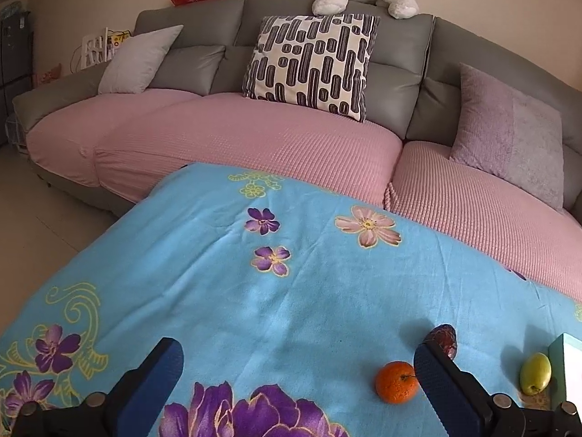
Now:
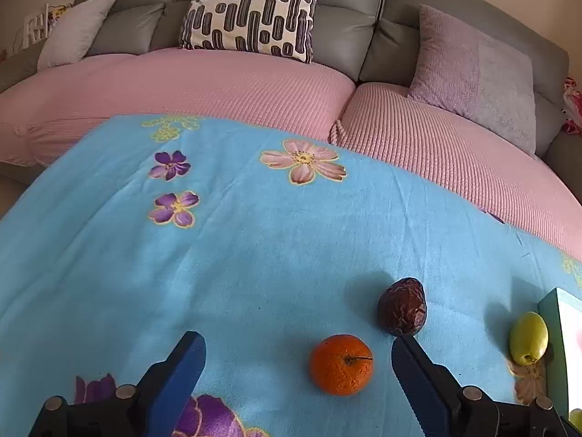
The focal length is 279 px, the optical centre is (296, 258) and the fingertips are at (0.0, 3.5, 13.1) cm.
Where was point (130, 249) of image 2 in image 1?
[238, 288]
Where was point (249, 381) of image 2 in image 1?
[333, 391]
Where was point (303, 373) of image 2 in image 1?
[369, 387]
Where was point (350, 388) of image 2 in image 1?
[403, 397]
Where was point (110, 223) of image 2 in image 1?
[216, 265]
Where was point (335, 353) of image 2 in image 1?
[395, 372]
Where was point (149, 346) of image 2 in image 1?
[258, 363]
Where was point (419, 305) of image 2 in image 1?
[452, 343]
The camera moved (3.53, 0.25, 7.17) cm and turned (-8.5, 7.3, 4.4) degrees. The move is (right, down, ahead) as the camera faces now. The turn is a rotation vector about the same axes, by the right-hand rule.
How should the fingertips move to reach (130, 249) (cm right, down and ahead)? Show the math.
Match in image 1: (238, 288)
Lens distortion: too large to triangulate
Depth ≈ 17.7 cm
Right of the camera ≈ -12.0 cm
Down from the camera ≈ -0.7 cm
From the fingertips = (right, down, depth) - fingertips = (-12.0, -0.7, 17.7) - (0.0, 3.5, 13.1) = (-12.0, -4.2, 4.6) cm
Would the fingertips close on that exact spot? no
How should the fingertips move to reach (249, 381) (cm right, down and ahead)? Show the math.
Match in image 1: (333, 391)
Lens distortion: too large to triangulate
Depth ≈ 14.3 cm
Right of the camera ≈ -2.6 cm
Down from the camera ≈ 6.8 cm
From the fingertips = (right, down, depth) - fingertips = (-2.6, 6.8, 14.3) - (0.0, 3.5, 13.1) = (-2.6, 3.3, 1.2) cm
Would the fingertips close on that exact spot? no
